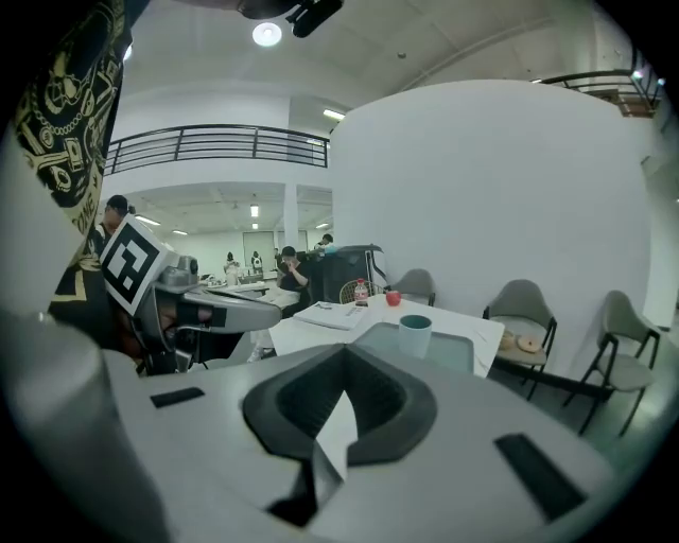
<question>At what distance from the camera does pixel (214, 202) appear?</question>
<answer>319.9 cm</answer>
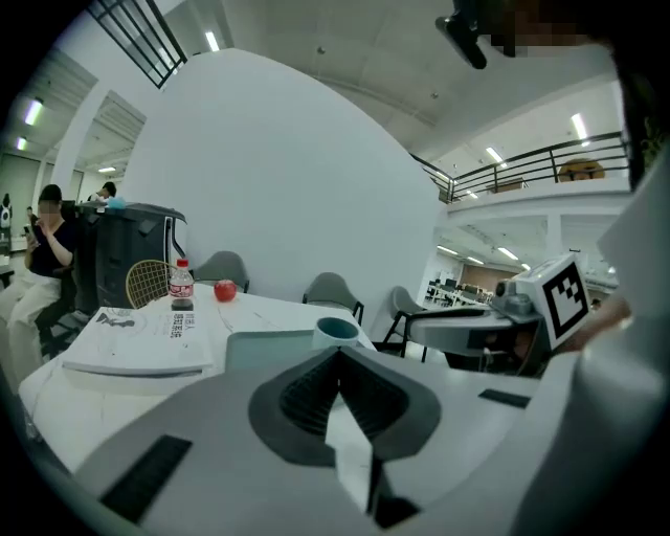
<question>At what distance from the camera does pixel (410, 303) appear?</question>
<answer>160.9 cm</answer>
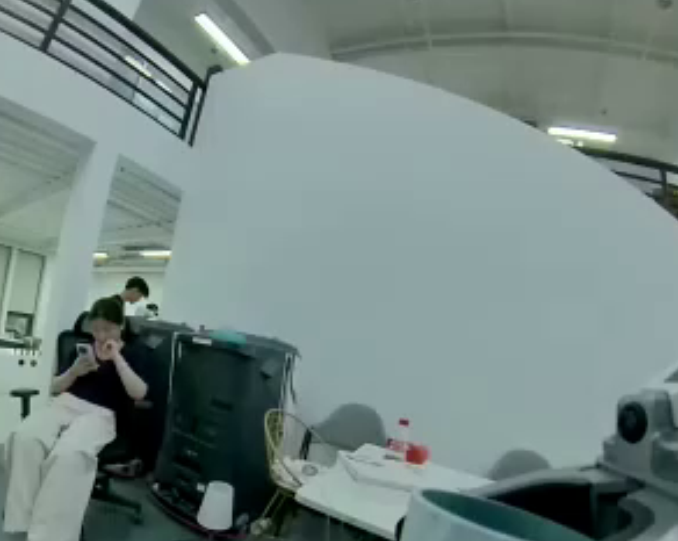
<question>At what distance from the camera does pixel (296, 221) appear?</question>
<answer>261.9 cm</answer>
